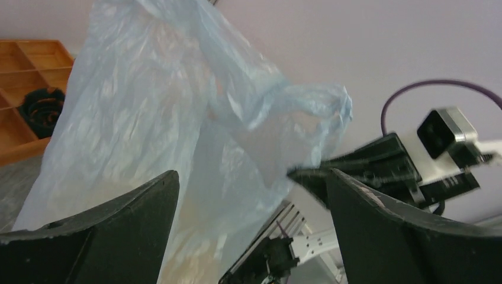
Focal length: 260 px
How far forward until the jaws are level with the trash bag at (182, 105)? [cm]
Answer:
9.2
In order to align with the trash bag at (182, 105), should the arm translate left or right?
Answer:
left
